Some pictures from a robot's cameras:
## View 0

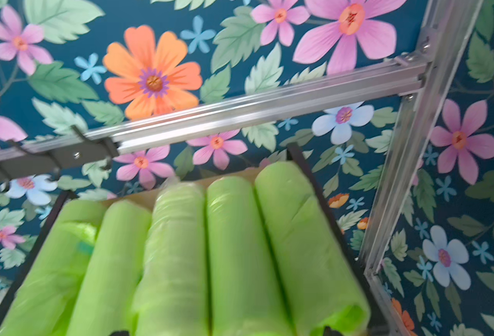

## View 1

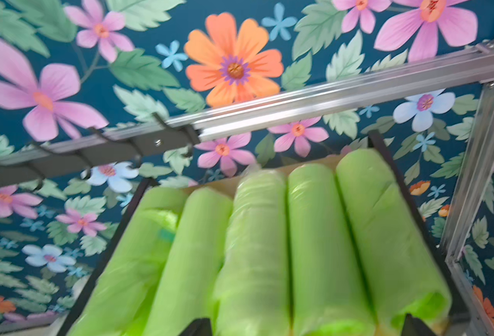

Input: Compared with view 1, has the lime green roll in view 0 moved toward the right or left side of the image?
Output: left
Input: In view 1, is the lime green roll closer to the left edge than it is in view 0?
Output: no
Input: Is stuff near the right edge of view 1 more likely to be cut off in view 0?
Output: no
